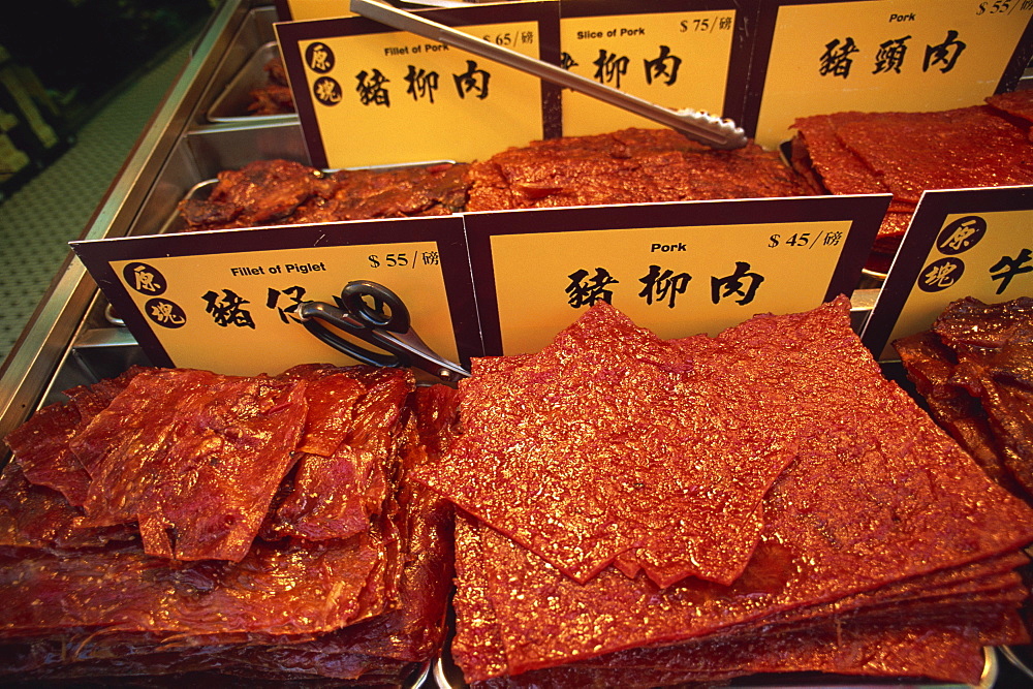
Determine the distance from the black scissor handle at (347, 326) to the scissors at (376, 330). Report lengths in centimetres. 1.7 centimeters
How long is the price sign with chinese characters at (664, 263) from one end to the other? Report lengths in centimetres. 23.8 centimeters
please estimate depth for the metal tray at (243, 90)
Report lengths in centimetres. 74.8 centimeters
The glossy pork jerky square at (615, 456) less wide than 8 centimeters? No
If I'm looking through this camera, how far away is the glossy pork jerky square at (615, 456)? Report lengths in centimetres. 36.9 centimeters
